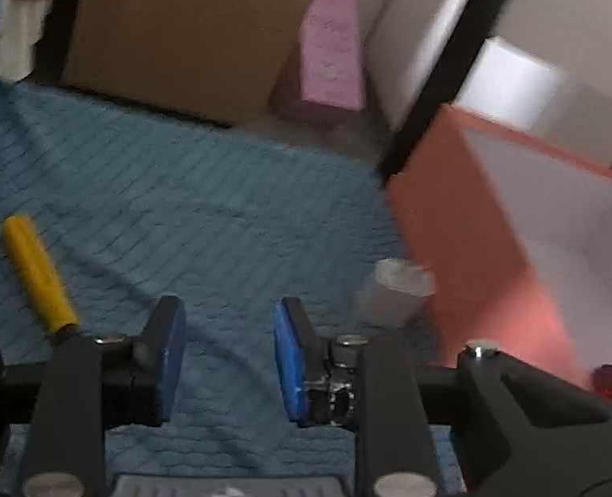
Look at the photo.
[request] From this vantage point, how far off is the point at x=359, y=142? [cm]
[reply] Roughly 150.1 centimetres.
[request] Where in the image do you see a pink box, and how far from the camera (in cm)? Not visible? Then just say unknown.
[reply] x=472, y=263, 46.7 centimetres
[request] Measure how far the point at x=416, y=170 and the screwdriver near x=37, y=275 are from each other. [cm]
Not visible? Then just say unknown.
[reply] 37.0 centimetres or so.
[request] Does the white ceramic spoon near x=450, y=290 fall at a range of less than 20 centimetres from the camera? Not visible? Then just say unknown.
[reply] unknown
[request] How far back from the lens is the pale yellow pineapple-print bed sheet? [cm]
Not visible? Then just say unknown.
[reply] unknown
